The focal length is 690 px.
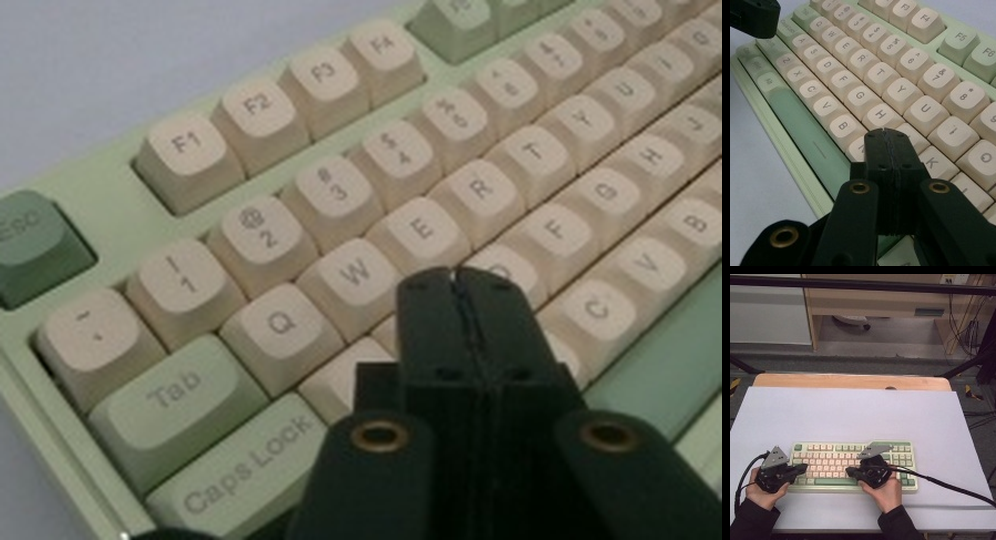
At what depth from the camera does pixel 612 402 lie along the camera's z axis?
131mm

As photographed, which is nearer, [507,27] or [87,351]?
[87,351]

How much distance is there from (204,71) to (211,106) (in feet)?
0.22

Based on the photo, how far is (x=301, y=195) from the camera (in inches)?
5.84

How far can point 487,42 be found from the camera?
0.624 feet

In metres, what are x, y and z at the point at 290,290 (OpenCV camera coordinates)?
(-0.014, 0.004, 0.137)

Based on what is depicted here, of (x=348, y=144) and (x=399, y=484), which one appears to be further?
(x=348, y=144)

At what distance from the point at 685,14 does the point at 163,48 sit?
0.535ft

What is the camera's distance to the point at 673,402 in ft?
0.44

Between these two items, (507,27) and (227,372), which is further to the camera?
(507,27)

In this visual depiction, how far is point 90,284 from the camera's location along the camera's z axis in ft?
0.46

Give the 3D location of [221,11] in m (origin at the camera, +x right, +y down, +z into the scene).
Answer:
(-0.048, -0.089, 0.242)

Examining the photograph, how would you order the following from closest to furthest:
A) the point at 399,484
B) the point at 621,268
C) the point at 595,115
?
the point at 399,484, the point at 621,268, the point at 595,115

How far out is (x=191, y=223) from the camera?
0.15 metres

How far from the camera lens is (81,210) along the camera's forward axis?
149 millimetres

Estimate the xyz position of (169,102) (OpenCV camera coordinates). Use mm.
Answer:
(-58, -51, 213)

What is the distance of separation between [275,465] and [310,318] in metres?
0.03

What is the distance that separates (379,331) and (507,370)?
0.06m

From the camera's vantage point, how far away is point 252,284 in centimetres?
14.0

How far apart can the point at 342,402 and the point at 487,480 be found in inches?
2.11

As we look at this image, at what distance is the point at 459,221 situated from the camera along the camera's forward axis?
155mm

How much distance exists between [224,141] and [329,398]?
0.06 meters

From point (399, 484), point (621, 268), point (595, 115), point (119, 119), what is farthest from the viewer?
point (119, 119)
